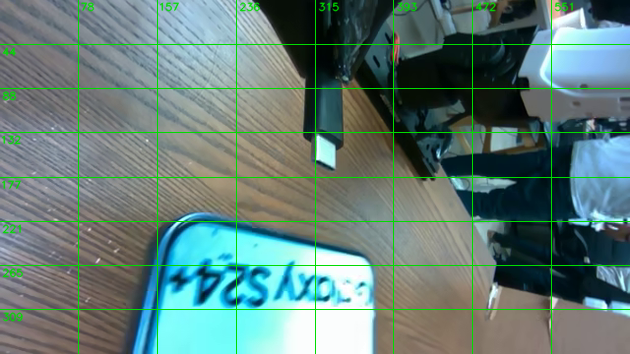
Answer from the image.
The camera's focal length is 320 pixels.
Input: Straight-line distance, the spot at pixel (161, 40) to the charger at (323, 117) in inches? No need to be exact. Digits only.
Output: 7
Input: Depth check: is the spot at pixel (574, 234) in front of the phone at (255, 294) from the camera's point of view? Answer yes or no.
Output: No
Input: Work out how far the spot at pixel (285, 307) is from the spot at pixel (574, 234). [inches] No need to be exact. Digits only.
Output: 164
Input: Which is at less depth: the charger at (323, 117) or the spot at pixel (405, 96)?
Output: charger at (323, 117)
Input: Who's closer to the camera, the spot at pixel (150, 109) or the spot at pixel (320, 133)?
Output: spot at pixel (320, 133)
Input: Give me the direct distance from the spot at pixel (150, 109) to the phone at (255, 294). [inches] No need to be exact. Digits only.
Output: 7
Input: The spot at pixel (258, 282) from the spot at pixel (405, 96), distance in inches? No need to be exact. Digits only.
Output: 13
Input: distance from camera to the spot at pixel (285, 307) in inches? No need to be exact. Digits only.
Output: 3
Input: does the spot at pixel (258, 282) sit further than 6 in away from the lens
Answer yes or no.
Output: No
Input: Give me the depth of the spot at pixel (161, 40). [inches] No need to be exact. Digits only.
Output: 9
